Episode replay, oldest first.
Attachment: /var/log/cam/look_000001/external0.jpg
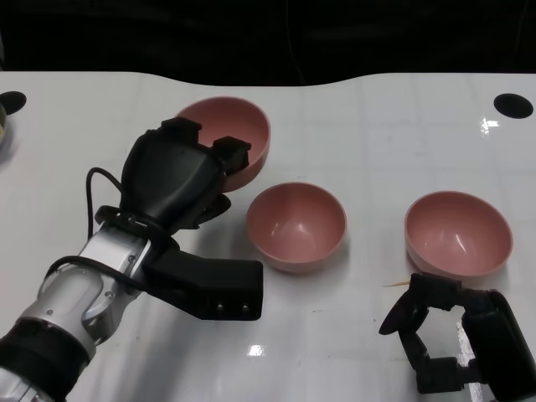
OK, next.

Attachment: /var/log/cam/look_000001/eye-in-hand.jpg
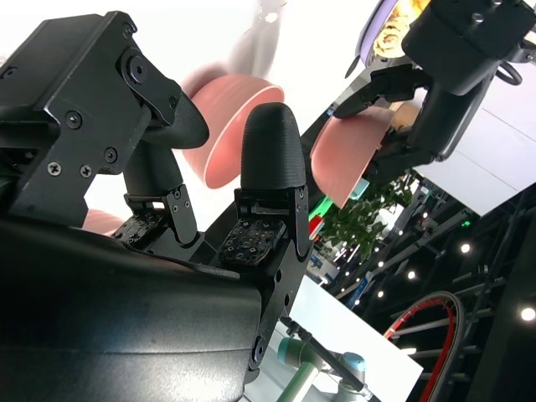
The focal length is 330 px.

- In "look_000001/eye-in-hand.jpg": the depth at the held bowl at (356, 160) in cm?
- 34.4 centimetres
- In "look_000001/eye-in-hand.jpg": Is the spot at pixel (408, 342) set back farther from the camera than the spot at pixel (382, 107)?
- Yes
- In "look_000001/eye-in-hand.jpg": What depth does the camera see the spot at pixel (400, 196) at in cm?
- 368.2 centimetres
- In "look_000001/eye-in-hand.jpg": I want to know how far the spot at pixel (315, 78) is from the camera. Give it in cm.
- 61.5 centimetres
